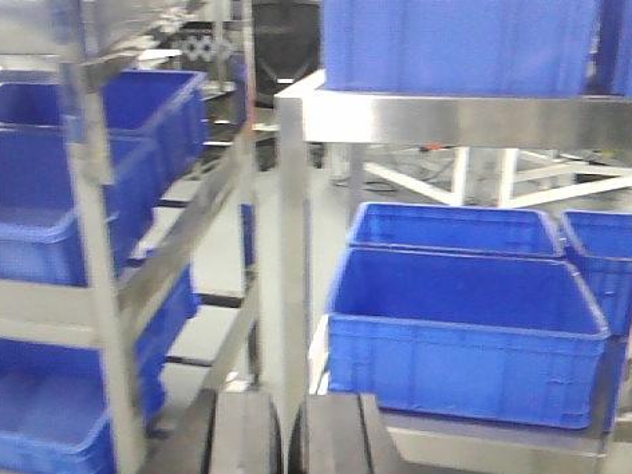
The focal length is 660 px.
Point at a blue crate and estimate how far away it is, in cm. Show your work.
Position in the image: (490, 338)
Endpoints: (329, 319), (603, 349)
Size in the image = √((603 − 329)² + (349 − 319)²) = 276 px
Physical size ≈ 40.8 cm
Depth = focal length × physical size / size in the image = 660 × 40.8 / 276 = 97.6 cm
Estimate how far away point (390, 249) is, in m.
1.302
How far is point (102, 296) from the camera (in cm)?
103.0
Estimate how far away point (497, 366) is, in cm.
103.6
